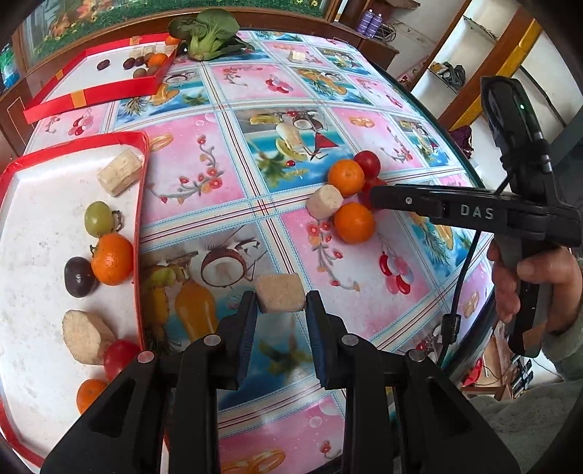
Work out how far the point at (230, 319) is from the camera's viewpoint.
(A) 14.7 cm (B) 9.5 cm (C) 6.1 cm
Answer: B
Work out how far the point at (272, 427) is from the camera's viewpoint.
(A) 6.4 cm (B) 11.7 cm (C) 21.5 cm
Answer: B
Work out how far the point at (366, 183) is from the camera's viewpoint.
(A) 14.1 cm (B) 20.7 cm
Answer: B
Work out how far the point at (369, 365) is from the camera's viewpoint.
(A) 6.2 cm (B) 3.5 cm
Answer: A
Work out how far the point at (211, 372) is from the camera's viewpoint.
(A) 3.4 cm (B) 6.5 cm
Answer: B
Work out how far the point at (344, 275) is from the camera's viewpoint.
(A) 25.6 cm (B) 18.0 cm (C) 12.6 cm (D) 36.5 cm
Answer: B
